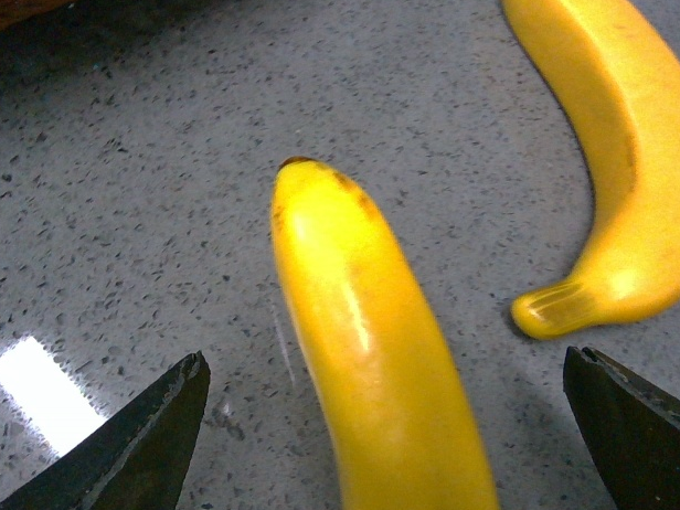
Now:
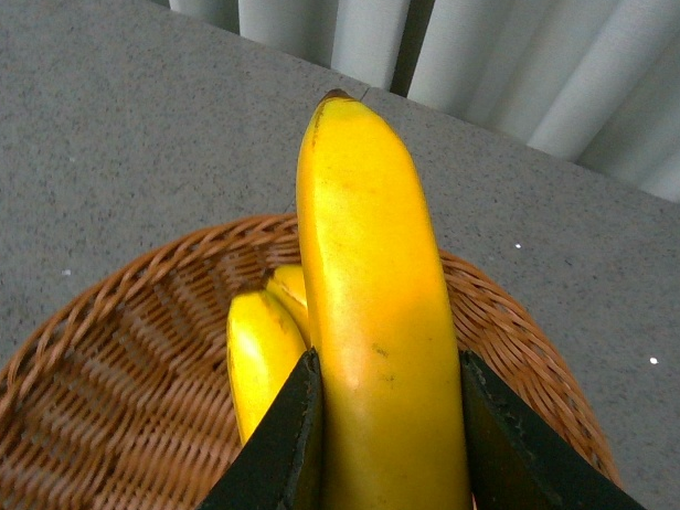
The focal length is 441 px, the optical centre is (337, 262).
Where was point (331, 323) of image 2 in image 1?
moved
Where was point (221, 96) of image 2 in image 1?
out of view
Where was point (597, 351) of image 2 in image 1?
out of view
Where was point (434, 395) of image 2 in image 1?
moved
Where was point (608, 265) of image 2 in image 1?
out of view
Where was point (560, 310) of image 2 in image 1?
out of view
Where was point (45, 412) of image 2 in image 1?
out of view
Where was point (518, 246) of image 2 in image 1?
out of view
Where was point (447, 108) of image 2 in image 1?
out of view
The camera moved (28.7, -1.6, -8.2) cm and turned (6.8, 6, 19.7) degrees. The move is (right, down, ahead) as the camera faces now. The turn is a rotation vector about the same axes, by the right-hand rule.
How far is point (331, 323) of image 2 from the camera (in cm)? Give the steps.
In image 1: it moved, so can't triangulate
Estimated depth ≈ 9.0 cm
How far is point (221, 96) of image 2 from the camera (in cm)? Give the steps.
In image 1: out of view, so can't triangulate
Estimated depth ≈ 37.3 cm
